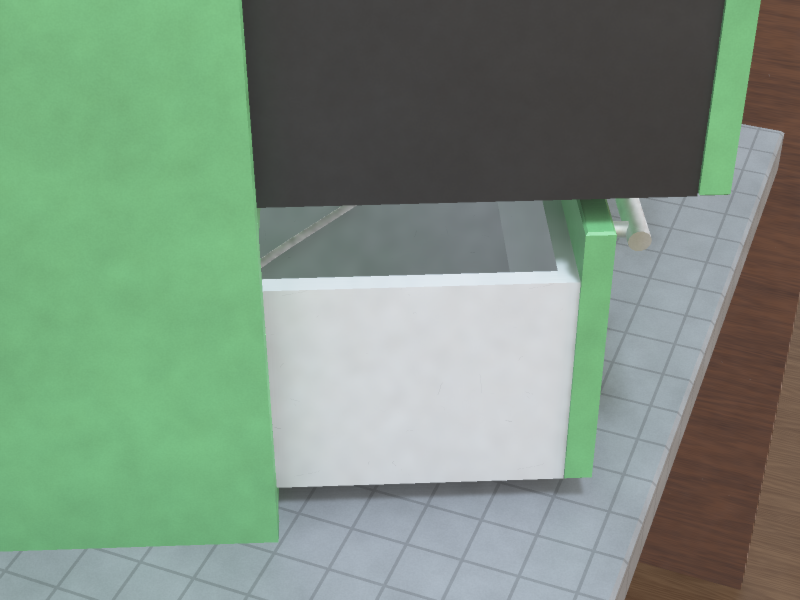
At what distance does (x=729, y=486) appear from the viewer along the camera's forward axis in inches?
60.62

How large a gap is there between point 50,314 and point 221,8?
0.144 meters

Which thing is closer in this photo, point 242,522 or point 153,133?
point 153,133

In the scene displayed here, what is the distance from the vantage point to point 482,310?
1.938ft

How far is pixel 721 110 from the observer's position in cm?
53.8

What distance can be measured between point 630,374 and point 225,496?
219 millimetres

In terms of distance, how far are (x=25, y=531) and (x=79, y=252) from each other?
0.486 ft

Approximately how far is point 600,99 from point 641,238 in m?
0.152

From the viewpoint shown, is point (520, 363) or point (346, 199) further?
point (520, 363)

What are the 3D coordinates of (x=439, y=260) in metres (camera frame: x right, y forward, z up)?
(0.021, 0.775, 0.021)

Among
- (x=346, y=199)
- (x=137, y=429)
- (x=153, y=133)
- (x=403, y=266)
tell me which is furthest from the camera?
(x=403, y=266)

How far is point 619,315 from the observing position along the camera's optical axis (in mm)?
762

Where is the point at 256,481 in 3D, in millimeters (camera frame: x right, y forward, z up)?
(-59, 613, -75)

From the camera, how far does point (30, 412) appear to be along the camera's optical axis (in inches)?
23.04

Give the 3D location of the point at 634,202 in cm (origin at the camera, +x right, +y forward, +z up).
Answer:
(11.0, 69.3, 4.6)

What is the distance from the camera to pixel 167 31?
1.605 ft

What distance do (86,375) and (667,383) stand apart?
290 mm

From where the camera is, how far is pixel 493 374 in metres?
0.611

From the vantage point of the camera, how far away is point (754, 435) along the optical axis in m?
1.489

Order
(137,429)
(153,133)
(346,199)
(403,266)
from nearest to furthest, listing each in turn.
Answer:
(153,133), (346,199), (137,429), (403,266)

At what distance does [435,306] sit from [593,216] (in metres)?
0.072

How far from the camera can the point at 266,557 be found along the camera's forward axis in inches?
24.73

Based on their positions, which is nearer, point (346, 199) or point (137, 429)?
point (346, 199)
